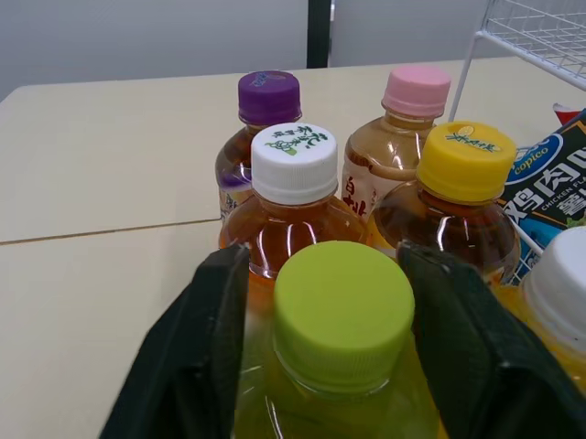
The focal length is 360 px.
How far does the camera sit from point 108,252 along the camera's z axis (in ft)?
0.961

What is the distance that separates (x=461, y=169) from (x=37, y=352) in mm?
262

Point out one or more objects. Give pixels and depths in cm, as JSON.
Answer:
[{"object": "yellow-capped bottle", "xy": [466, 162], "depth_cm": 11.4}, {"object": "white-capped amber bottle", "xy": [295, 165], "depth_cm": 11.1}, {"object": "green-capped bottle", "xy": [342, 316], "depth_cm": 7.2}, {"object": "purple-capped bottle", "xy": [267, 97], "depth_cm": 16.0}]

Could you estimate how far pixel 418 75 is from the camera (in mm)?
168

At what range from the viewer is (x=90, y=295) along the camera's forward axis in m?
0.260

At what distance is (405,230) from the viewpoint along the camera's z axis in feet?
0.446

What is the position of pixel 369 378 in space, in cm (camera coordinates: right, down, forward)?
(1.5, 3.2, 7.3)

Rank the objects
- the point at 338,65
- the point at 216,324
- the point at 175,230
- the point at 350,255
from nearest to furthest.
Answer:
the point at 216,324 < the point at 350,255 < the point at 175,230 < the point at 338,65

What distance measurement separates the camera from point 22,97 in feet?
1.790

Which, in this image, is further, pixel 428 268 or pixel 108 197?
pixel 108 197

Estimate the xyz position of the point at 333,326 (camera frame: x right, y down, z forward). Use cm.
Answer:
(0.8, 2.1, 7.1)

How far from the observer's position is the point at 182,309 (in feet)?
0.220

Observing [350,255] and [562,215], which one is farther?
[562,215]

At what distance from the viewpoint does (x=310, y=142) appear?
4.69 inches

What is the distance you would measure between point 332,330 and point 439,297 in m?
0.024

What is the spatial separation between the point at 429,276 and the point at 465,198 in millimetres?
53

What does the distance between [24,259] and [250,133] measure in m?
0.234

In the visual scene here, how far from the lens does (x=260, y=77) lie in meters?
0.170
